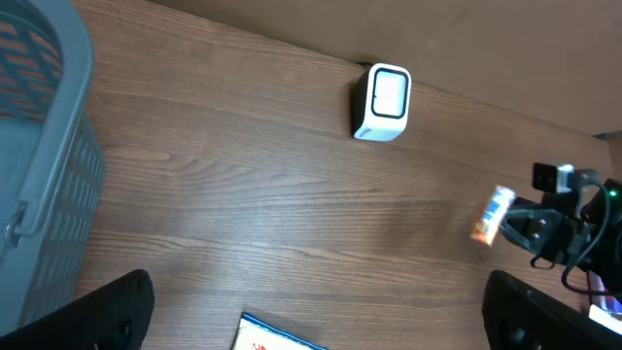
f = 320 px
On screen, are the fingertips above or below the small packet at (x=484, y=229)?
below
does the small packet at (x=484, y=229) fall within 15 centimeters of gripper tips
no
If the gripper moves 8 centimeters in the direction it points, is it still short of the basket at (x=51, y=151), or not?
yes
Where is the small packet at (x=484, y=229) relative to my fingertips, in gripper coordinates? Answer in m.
0.216 meters right, 0.162 meters down, 0.254 meters forward
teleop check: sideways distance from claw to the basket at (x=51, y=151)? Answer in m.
0.168 meters left
